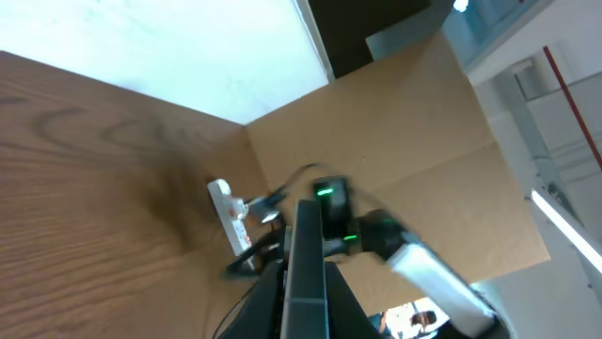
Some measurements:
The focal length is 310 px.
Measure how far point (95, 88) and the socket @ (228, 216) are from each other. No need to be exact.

around 362 millimeters

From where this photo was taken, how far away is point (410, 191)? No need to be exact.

around 1024 millimeters

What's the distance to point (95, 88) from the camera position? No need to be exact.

around 510 millimeters

